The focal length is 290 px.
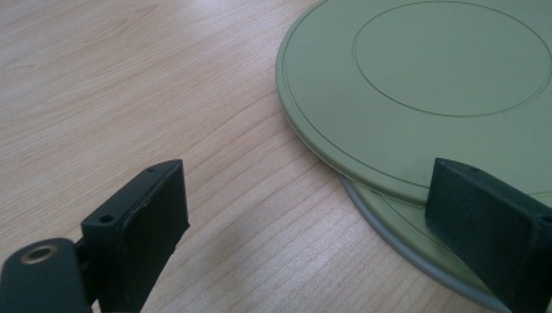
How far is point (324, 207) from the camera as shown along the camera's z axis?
118 mm

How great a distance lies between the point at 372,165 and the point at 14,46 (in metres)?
0.283

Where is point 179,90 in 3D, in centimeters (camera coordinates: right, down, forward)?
(-5.6, -3.9, 16.9)

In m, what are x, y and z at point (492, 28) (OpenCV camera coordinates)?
(0.099, -0.059, 0.132)

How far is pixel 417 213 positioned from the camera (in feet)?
0.325

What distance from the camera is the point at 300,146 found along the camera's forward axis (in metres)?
0.136

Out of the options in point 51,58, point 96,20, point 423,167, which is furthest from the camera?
point 96,20

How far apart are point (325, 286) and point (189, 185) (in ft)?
0.238

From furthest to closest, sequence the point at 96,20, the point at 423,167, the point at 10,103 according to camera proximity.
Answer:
the point at 96,20
the point at 10,103
the point at 423,167

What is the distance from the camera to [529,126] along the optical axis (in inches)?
3.83

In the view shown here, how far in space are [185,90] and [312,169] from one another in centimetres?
9.1

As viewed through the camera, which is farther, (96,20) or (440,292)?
(96,20)

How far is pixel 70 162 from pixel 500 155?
0.619ft

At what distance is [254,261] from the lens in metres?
0.110

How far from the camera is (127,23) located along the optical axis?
0.219 meters

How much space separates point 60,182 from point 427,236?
0.165 metres

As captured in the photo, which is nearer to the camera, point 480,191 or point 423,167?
point 480,191

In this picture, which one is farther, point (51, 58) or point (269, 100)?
point (51, 58)

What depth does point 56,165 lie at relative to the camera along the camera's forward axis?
0.149 metres

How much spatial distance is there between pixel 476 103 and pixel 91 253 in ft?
0.414

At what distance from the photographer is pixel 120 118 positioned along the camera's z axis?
162mm

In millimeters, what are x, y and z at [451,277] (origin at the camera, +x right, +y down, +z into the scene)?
(58, 40, 95)

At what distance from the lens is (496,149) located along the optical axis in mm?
95
